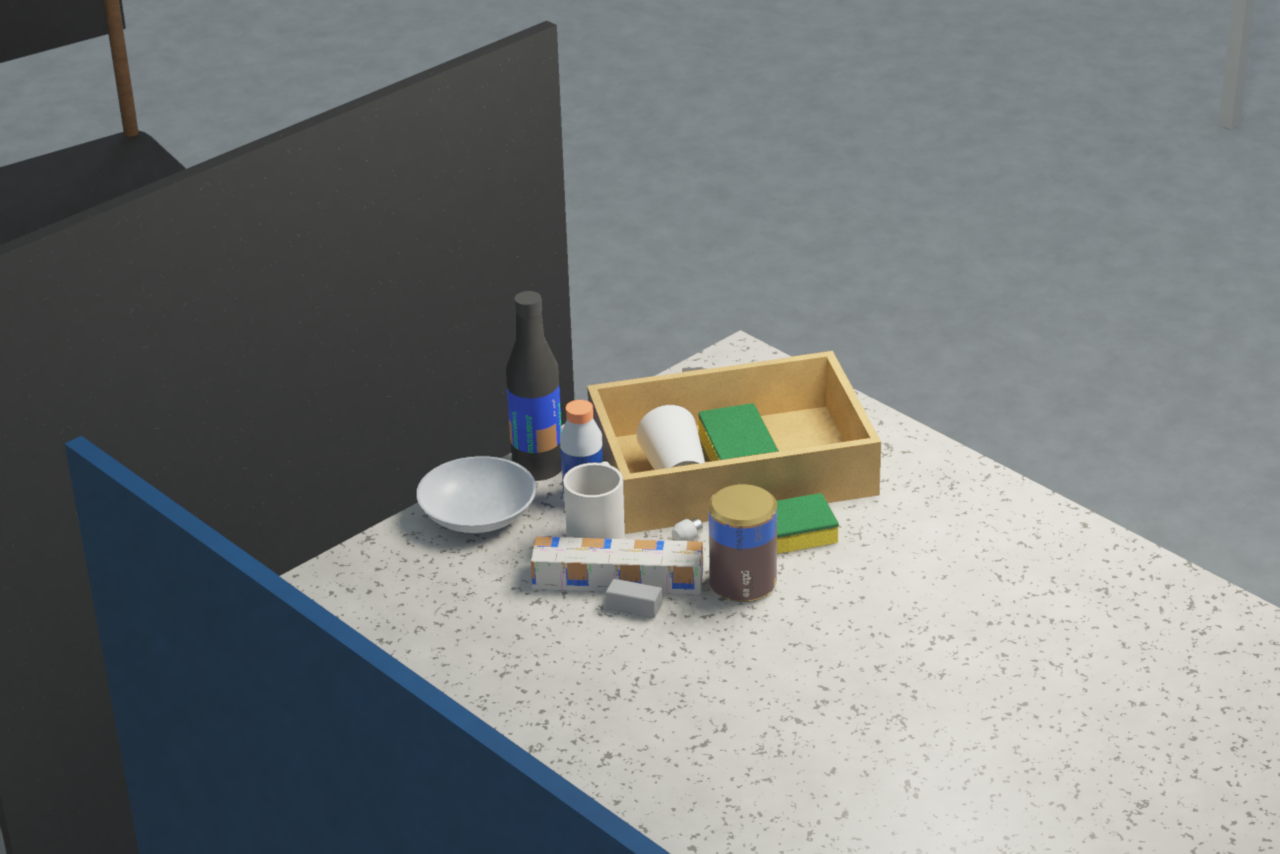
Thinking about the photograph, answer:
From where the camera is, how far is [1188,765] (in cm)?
253.7

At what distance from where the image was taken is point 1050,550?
2.840 meters

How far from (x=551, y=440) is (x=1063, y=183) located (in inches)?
108.56

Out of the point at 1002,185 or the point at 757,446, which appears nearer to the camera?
the point at 757,446

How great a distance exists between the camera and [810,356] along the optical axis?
304.8 cm

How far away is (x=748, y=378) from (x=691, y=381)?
70 millimetres

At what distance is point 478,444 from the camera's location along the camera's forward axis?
3505 mm

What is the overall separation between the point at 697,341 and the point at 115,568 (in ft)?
8.134

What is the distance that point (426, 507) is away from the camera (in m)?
2.901

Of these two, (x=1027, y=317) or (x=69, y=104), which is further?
(x=69, y=104)

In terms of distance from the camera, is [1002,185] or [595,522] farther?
[1002,185]

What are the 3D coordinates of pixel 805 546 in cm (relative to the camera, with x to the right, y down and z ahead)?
(18.5, 13.3, 284.9)

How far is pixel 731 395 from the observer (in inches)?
119.99

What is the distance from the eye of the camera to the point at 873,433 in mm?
2908

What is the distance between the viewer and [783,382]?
120.24 inches

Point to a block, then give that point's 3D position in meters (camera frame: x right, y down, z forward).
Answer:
[634,598], at (-0.006, 0.185, 2.749)

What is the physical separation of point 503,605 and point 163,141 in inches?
126.11

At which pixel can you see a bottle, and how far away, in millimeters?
(533, 393), 2910 millimeters

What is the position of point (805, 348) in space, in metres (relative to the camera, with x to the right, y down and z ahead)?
(0.320, -0.152, 4.937)
